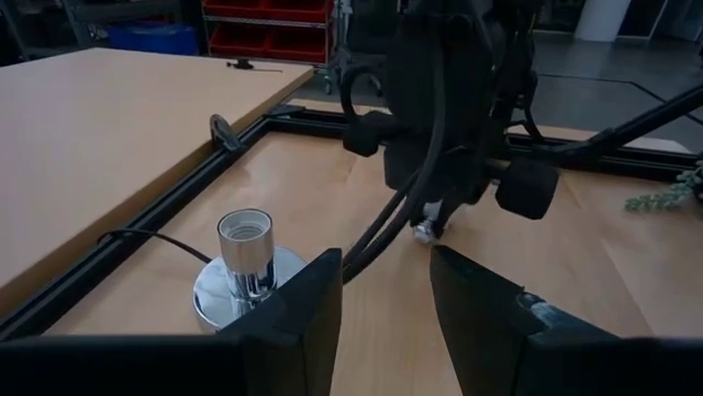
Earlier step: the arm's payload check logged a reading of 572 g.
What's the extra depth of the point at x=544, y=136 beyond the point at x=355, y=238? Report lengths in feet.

About 0.7 feet.

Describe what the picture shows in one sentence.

A black robot arm reaches over a light wooden work surface with a chrome lamp base on it, with black gripper fingers in the foreground and red bins on a rack in the background.

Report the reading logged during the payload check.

572 g

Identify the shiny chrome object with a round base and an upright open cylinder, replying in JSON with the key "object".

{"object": "lamp base with a bulb socket"}

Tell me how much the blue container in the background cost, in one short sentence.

I can't tell its price from the photo.

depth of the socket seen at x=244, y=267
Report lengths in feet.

That's 0.9 feet.

